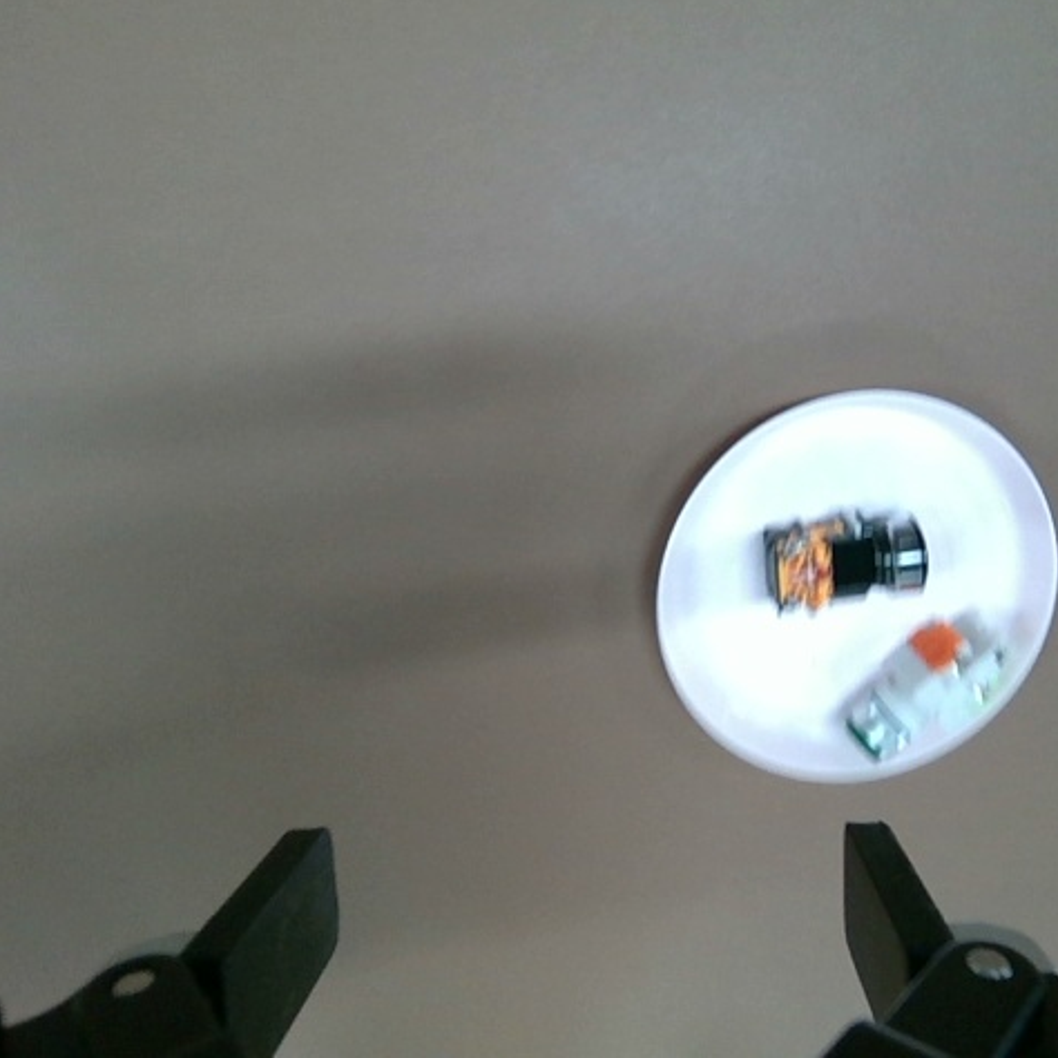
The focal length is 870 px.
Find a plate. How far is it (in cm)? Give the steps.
Position in the image: (771, 679)
Endpoints: (659, 587), (1056, 587)
Span in pixels = 1056 − 659 = 397 px
Real span ≈ 18.6 cm
Depth = focal length × real span ÷ span in pixels = 870 × 18.6 ÷ 397 = 40.8 cm
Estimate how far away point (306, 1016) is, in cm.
44.3
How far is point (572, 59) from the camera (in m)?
0.331
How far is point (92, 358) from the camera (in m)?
0.345
